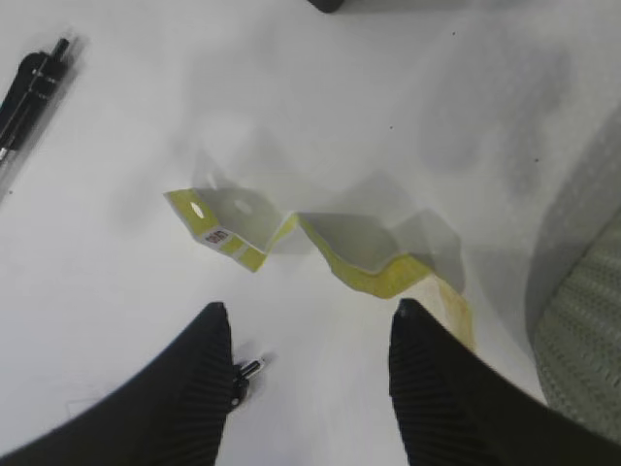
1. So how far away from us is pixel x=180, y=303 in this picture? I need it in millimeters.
214 millimeters
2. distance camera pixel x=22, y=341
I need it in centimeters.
21.6 centimeters
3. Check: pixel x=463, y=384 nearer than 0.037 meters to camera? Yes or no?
no
